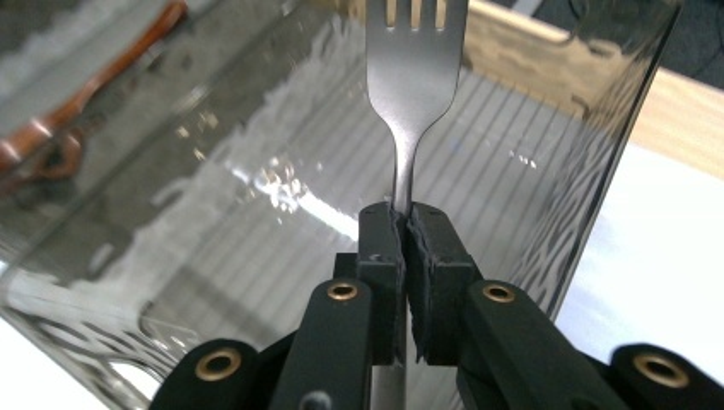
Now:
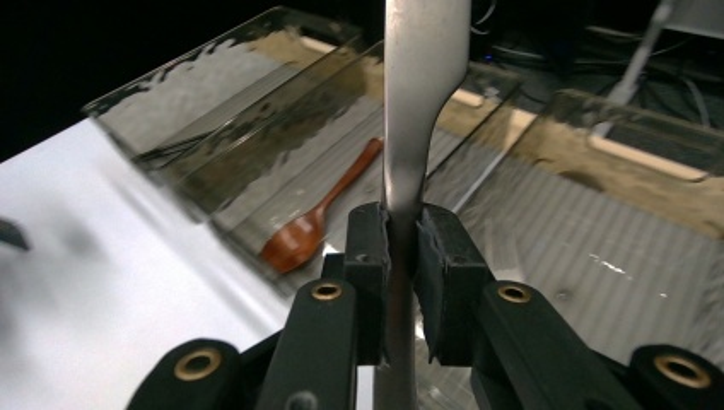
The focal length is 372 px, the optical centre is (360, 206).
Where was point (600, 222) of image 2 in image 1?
[454, 105]
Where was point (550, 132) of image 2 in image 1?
out of view
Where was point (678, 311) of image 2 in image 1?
[524, 209]
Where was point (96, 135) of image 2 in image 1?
out of view
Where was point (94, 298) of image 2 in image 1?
out of view
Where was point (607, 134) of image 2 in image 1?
out of view
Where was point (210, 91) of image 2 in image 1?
out of view
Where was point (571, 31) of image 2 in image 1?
out of view
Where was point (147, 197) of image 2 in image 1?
out of view
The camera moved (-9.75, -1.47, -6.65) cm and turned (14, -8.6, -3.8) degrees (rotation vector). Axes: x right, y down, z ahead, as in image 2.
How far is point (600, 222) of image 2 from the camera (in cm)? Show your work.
Match in image 1: (454, 105)
Lens distortion: small
With the camera's turn undone = (454, 105) rotated by (-14, 8.6, 3.8) degrees = (516, 204)
Disparity in x = 516 - 600 = -84 px
Pixels from centre = 516 - 360 = 156 px
Depth = (focal length * move right - pixels from centre * move ahead) / disparity = (372 * (-9.75) - 156 * (-6.65)) / (-84) = (-3627 - (-1037.4)) / (-84) = -2589.6 / (-84) = 30.8 cm
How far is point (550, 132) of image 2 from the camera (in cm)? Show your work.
Match in image 1: out of view, so can't triangulate
Depth ≈ 33.0 cm
